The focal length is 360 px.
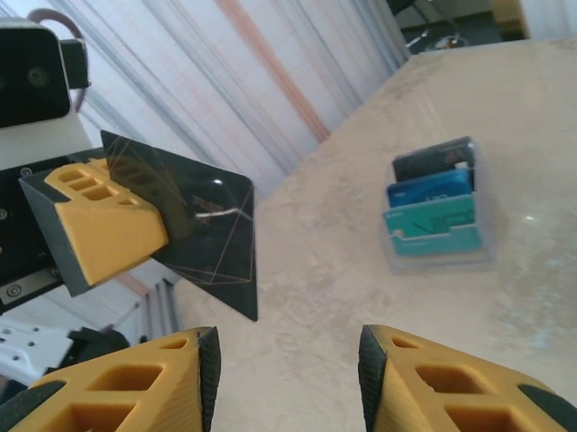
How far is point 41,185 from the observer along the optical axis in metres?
0.148

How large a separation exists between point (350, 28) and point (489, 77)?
12.87 inches

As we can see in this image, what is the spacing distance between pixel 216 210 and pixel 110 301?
0.750 m

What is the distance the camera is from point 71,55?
0.568 ft

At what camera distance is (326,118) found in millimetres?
805

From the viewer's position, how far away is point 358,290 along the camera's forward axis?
0.422 m

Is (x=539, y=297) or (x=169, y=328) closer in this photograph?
(x=539, y=297)

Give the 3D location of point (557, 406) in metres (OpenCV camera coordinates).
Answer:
(0.043, 0.030, 0.058)

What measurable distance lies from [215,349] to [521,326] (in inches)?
11.55

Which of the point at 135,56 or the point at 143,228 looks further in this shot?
the point at 135,56

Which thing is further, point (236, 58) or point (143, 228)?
point (236, 58)

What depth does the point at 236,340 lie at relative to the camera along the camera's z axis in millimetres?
495

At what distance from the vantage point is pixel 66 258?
149mm

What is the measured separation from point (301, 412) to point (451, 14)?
3.102m

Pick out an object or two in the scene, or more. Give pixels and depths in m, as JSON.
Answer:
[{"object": "black card", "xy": [194, 224], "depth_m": 0.129}]

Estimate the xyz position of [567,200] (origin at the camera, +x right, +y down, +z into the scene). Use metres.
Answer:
(0.265, -0.014, 0.339)

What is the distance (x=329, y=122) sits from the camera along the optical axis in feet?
2.656

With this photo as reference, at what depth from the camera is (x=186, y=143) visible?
2.334 feet
